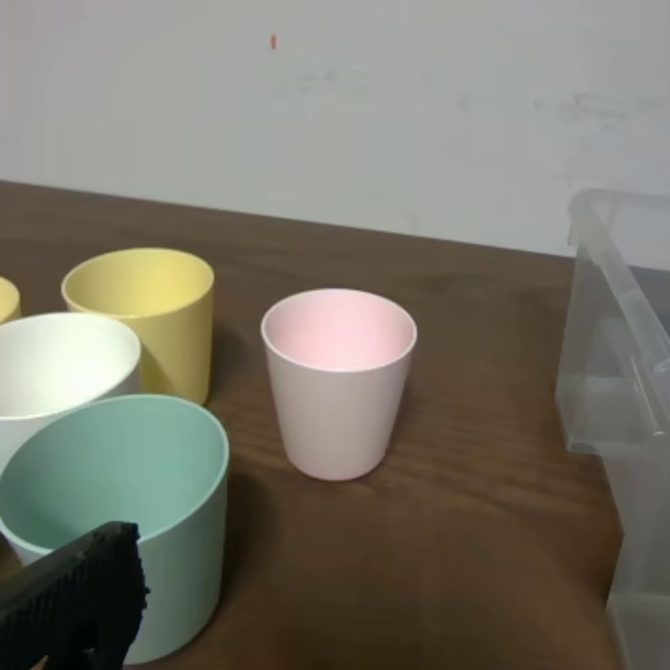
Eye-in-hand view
Input: What gripper opening do I need for the pink cup at column 337, row 334 in millimeters? Number only.
Output: 67
Input: What is the longest dimension of the pink cup at column 337, row 334 in millimeters? Number only.
Output: 101
Input: How far into the scene is the white cup at column 53, row 361, counting from the camera in millimeters? Number only.
Output: 291
